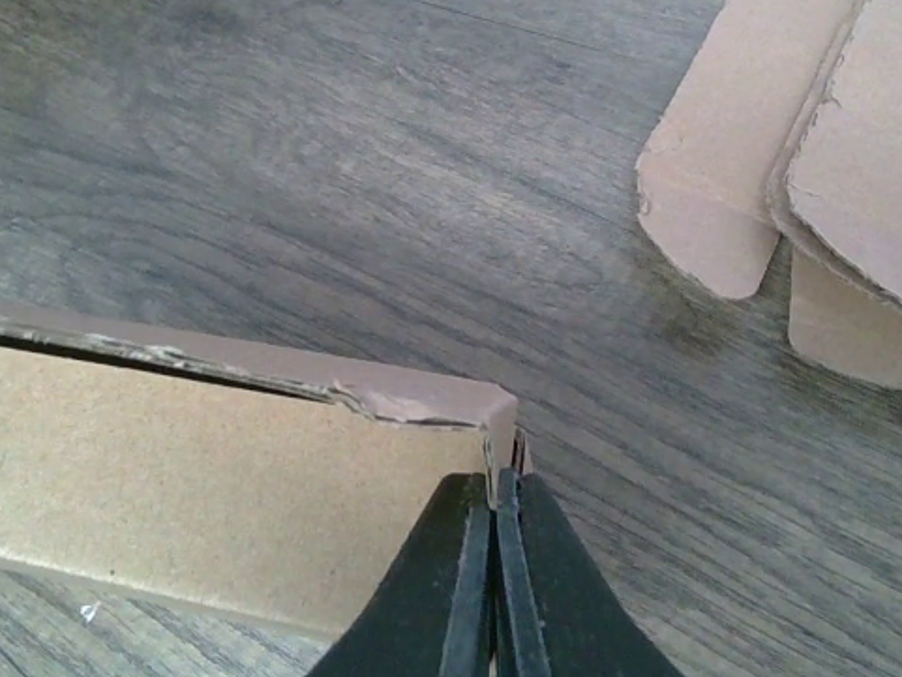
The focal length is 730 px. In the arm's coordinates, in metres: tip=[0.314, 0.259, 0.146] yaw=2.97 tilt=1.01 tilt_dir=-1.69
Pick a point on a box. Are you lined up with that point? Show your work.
Box: at (239, 479)
Going straight down, the gripper lands at: (490, 519)
Offset right in the image ≈ -0.036 m
Offset up in the image ≈ 0.006 m
Image right, in the arm's axes = (cos(yaw), sin(yaw)) = (cos(2.97), sin(2.97)) = (-0.985, 0.171)
Image up, in the arm's axes = (-sin(yaw), cos(yaw)) = (-0.171, -0.985)
Move = offset right × image right + offset up × image up = -0.036 × (-0.985, 0.171) + 0.006 × (-0.171, -0.985) = (0.034, -0.012) m
New position = tip + move = (0.314, 0.259) + (0.034, -0.012) = (0.348, 0.247) m
Length of the move = √(0.034² + (-0.012)²) = 0.036 m
Lined up (within 0.02 m)? 0.036 ≥ 0.02, so no
